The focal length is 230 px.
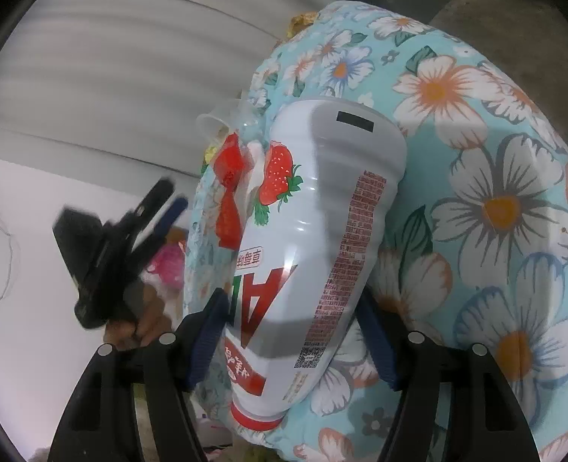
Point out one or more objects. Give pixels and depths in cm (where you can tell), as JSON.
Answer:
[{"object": "white strawberry-drink bottle", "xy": [318, 228], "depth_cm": 8.8}, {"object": "clear plastic cup", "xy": [220, 118]}, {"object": "floral tablecloth", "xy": [487, 198], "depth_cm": 7.3}, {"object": "red wrapper", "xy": [228, 198]}]

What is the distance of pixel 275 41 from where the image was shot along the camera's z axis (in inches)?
31.00

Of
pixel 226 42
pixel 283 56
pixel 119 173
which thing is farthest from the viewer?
pixel 119 173

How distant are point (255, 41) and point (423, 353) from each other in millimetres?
1137

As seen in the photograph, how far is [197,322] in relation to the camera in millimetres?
87

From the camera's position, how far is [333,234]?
0.288 feet

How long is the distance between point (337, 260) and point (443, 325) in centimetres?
5.9

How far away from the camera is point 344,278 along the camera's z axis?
3.63 inches

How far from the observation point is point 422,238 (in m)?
0.099

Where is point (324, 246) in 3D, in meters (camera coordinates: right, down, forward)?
(0.015, 0.006, 0.088)

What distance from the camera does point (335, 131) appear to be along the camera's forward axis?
0.084 metres

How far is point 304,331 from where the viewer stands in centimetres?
9.3

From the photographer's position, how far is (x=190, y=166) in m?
1.165

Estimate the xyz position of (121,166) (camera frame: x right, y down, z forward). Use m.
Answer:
(-0.903, -0.359, 1.029)

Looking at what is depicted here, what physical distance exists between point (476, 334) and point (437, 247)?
0.046 meters

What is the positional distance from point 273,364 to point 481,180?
0.426ft

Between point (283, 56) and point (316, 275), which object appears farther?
point (283, 56)

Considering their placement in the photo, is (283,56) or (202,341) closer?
(202,341)
